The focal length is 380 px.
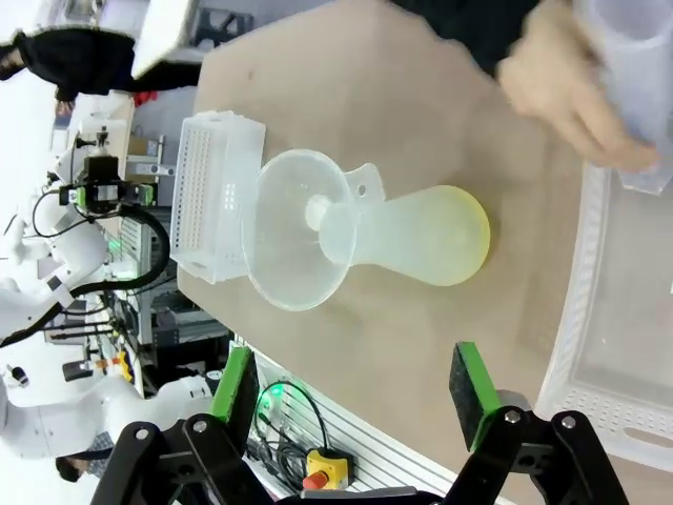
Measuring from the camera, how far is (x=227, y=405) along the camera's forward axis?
103 mm

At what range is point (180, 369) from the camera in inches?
93.60

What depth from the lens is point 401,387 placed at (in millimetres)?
443

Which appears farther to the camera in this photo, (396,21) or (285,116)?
(285,116)

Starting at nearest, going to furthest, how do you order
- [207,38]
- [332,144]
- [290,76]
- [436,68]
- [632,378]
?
[632,378] < [436,68] < [332,144] < [290,76] < [207,38]

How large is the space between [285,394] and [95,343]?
104.50 inches

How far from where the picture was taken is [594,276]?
28.9 cm

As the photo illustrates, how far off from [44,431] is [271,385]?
1.692 ft

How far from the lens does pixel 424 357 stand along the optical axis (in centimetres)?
42.1

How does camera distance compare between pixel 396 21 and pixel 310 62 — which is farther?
pixel 310 62

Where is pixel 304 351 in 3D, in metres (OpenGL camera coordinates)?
(-0.053, -0.142, -0.564)

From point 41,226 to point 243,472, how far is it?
0.67 metres

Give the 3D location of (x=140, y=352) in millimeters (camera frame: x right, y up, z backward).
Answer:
(-979, -466, -1659)

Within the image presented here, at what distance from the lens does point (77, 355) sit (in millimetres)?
3141

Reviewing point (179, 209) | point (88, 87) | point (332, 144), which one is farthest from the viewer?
point (88, 87)

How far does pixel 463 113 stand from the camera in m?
0.38

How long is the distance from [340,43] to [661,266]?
19.40 inches

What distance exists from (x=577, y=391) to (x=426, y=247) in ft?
0.68

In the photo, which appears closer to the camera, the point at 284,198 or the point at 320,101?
the point at 284,198

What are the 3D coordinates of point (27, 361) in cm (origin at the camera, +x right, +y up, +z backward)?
(-308.1, -102.0, -275.6)

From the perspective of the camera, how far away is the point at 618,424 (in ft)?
0.75

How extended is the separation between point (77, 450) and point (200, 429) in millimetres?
734

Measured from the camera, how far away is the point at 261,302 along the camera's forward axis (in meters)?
0.64
